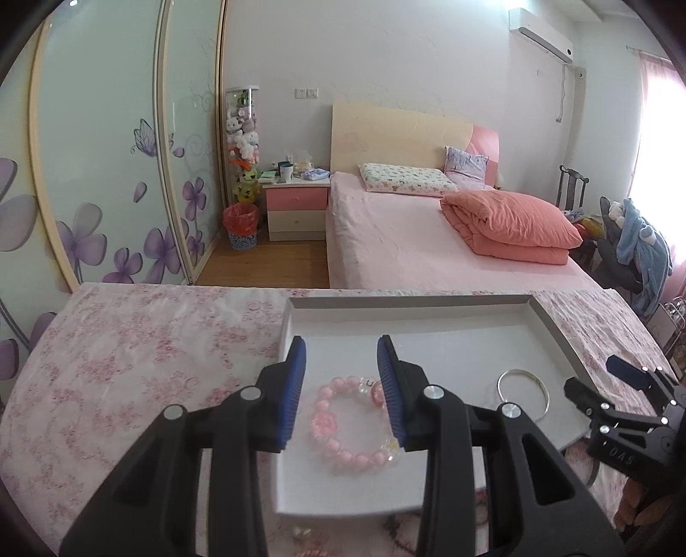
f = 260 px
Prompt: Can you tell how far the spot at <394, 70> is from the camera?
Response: Approx. 152 cm

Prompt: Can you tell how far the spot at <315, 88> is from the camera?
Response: Approx. 158 cm

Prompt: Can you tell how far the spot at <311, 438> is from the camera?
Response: Approx. 18 cm

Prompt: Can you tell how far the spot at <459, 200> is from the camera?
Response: Approx. 123 cm

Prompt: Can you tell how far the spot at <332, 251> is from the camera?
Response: Approx. 135 cm

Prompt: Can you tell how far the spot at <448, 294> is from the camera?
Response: Approx. 29 cm

